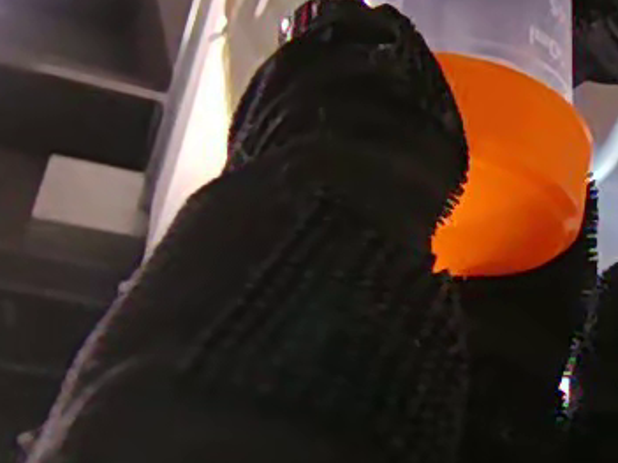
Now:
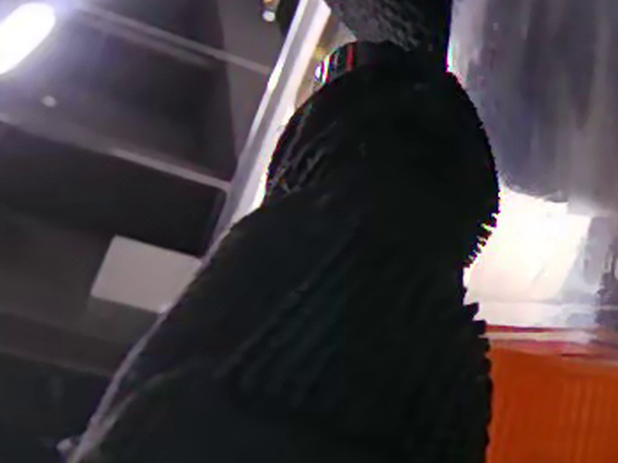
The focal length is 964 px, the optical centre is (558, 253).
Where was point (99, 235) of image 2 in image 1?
[35, 154]
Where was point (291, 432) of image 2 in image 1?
on the gripper
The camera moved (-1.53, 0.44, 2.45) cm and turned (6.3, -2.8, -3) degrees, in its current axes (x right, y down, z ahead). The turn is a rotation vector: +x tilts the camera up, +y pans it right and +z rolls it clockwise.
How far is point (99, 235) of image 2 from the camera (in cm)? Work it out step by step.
Same point in image 1: (35, 154)
Lens distortion: small
With the camera's turn undone = (35, 154) rotated by (-6.3, 2.8, 3) degrees = (101, 236)
Shift in x = 101 − 99 = 2 px, too small to triangulate
Depth ≈ 403.0 cm
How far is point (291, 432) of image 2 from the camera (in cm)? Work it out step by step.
Same point in image 1: it moves with the camera, so can't triangulate
Depth ≈ 6.9 cm
